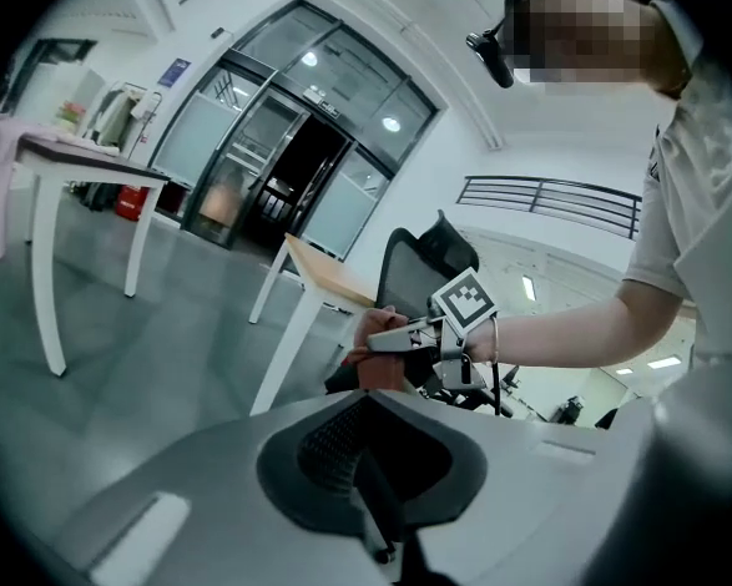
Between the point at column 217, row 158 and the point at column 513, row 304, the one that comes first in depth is the point at column 217, row 158.
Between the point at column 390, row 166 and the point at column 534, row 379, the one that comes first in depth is the point at column 390, row 166.
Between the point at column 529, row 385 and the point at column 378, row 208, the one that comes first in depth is the point at column 378, row 208.
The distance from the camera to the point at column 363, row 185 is 9.8 feet.
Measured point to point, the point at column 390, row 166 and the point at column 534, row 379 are 24.4 feet apart.
